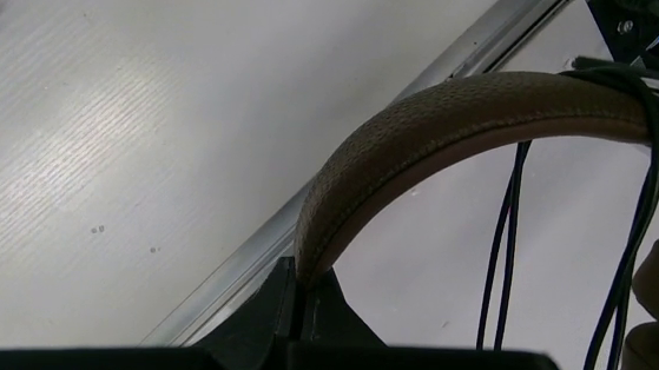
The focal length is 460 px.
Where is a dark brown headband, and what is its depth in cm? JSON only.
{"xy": [460, 119], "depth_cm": 10.0}
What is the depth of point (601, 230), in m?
0.46
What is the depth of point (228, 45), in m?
0.33
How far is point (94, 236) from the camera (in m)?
0.33
